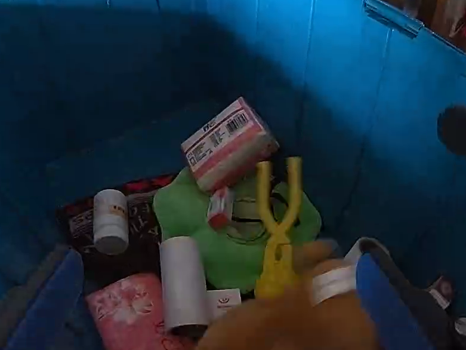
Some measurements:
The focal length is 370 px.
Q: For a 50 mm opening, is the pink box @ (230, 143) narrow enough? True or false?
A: false
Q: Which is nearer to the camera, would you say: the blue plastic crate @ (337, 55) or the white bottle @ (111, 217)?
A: Closer: the blue plastic crate
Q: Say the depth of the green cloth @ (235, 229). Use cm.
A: About 42.9 cm.
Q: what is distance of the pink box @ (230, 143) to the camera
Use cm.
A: Estimated at 46.9 cm.
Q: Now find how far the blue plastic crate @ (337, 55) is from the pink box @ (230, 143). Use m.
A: I'd say 0.182 m.
